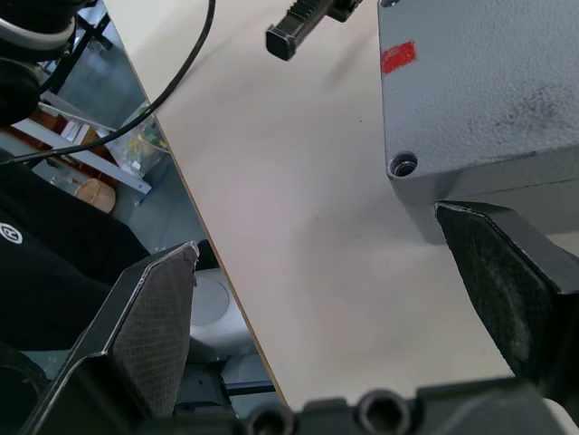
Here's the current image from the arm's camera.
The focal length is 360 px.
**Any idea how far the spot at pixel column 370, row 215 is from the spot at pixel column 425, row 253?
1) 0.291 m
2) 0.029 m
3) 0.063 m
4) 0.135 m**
2

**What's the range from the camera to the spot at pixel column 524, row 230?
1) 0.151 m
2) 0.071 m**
2

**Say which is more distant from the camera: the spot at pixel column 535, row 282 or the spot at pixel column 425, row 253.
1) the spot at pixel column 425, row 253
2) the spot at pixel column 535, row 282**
1

